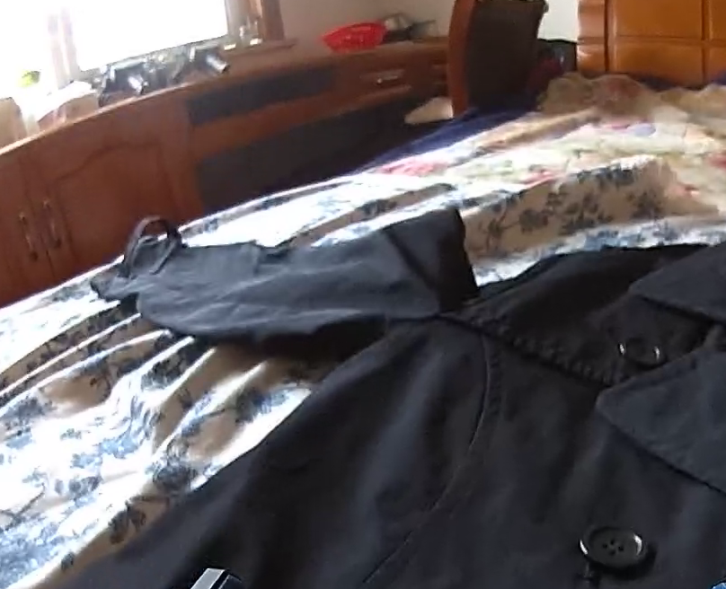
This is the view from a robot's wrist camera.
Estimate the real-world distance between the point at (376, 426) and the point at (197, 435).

around 10.6 cm

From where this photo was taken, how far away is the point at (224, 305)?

around 39.8 cm

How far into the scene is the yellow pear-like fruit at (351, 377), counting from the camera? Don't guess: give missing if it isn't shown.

missing

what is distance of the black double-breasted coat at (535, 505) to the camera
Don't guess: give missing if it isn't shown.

around 18.0 cm

